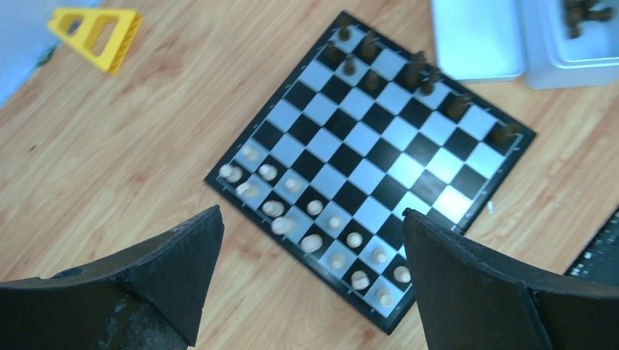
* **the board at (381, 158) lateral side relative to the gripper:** Right
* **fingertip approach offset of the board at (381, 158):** 170 millimeters
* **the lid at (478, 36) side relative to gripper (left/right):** Right
